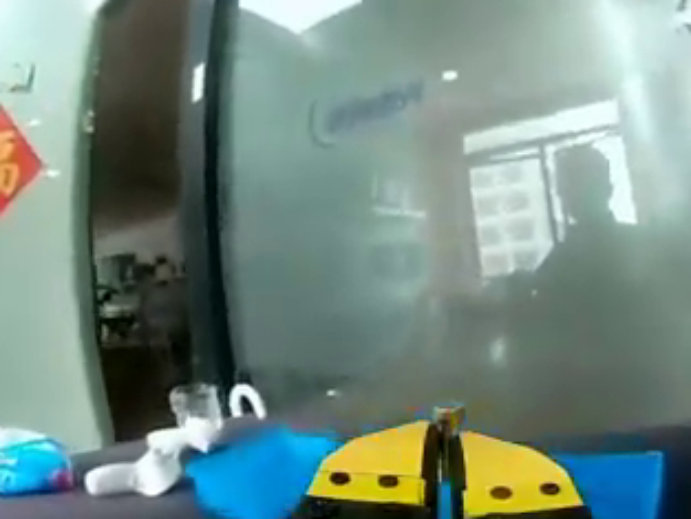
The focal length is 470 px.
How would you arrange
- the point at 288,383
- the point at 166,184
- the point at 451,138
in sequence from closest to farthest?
the point at 451,138
the point at 288,383
the point at 166,184

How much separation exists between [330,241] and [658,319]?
53.9 cm

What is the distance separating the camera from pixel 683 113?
0.46 metres

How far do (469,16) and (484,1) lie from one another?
35mm

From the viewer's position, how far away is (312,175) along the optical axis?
2.760ft

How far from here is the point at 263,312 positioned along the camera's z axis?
0.94 m

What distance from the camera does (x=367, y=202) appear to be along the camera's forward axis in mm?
766

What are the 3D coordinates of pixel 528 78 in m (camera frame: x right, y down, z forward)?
(0.251, -0.255, 0.586)

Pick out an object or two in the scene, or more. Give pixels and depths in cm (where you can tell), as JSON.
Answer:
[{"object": "thin screw", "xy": [440, 429], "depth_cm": 11.2}, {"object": "bins", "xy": [257, 471]}]

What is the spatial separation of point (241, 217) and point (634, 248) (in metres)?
0.75

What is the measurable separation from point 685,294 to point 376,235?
473mm

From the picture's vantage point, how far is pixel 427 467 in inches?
3.58

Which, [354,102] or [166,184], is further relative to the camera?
[166,184]

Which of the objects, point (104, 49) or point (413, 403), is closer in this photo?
point (413, 403)

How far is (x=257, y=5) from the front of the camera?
962 millimetres

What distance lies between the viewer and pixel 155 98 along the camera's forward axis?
1.32 metres

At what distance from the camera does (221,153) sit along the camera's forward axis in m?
1.02

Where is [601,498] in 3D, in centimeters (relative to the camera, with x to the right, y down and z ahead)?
(21.3, 22.4, 33.7)
